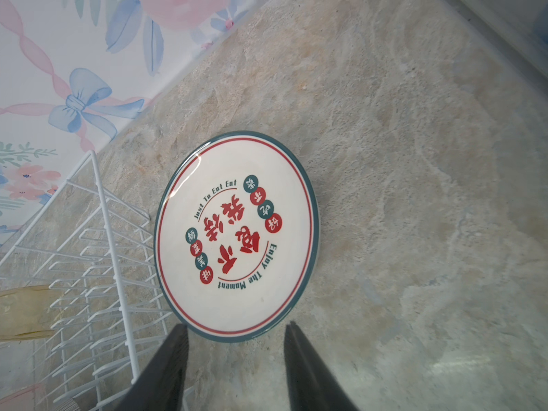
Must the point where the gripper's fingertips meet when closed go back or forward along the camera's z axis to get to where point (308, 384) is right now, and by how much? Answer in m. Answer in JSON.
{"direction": "back", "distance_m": 0.026}

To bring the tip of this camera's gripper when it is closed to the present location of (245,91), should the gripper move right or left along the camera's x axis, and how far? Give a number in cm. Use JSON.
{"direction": "left", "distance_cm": 2.4}

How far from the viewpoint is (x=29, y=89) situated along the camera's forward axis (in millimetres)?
313

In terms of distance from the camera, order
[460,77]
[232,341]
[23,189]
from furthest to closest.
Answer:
1. [23,189]
2. [460,77]
3. [232,341]

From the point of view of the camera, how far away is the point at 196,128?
0.33m

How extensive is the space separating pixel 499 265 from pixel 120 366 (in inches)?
16.91

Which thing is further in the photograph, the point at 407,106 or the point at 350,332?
the point at 407,106

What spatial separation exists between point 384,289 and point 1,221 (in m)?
0.88

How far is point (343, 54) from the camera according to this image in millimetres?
268

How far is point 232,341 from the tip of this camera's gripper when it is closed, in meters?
0.13

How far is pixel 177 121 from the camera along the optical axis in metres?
0.35

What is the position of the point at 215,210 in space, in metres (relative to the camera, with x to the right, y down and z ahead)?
(-0.070, 0.006, 0.261)

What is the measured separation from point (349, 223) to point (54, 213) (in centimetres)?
62.3

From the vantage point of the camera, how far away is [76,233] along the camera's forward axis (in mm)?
368

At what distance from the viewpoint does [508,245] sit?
19.3 cm

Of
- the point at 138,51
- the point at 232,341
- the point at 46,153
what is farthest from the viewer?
the point at 46,153

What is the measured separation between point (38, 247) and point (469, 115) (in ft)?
2.53

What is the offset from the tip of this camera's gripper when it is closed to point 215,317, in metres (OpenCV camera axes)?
(-0.042, 0.055, 0.131)

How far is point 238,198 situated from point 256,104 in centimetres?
12.6

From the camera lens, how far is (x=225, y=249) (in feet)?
0.81

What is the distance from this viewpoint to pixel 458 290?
196 millimetres

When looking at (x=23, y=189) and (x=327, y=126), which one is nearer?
(x=327, y=126)

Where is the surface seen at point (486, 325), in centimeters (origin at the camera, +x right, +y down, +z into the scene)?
(14.5, 7.8, 18.8)

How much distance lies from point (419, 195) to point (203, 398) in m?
0.29

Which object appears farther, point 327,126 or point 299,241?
point 327,126

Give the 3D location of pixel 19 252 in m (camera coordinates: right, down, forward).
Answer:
(-0.661, 0.115, 0.496)

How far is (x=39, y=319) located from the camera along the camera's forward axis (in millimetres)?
315
